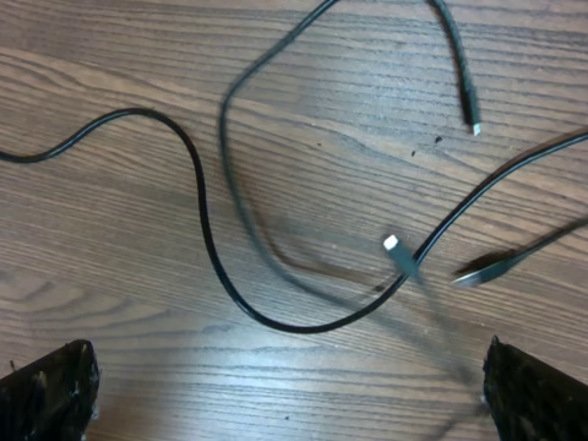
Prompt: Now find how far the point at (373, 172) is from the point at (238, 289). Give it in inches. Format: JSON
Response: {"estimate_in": 5}

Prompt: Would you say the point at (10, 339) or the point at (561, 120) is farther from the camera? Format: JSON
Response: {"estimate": "point at (10, 339)"}

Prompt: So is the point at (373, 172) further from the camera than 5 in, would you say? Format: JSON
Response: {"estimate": true}

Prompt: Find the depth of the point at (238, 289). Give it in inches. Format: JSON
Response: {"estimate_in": 12}

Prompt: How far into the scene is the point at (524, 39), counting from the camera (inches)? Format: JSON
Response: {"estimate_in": 10}

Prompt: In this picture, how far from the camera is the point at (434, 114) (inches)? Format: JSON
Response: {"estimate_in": 11}

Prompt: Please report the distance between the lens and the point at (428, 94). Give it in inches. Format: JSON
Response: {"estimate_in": 10}

